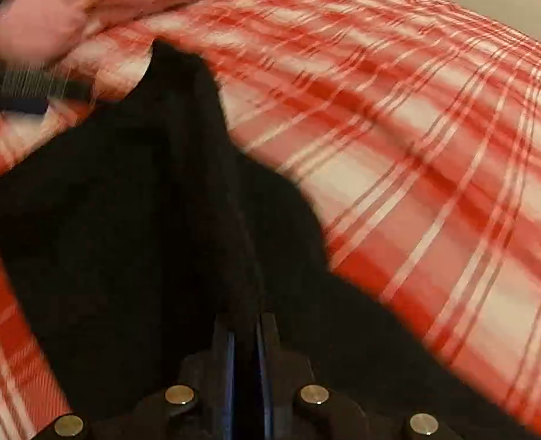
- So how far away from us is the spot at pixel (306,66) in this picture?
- 44.2cm
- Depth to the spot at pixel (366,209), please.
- 26.2cm
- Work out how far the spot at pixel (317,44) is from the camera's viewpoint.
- 50.7cm
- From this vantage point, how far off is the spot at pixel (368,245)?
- 23.9cm
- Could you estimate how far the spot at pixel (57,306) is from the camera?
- 20.4cm
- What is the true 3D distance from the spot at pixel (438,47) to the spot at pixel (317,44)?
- 24.4cm
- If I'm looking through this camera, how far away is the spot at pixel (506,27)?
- 90.0cm
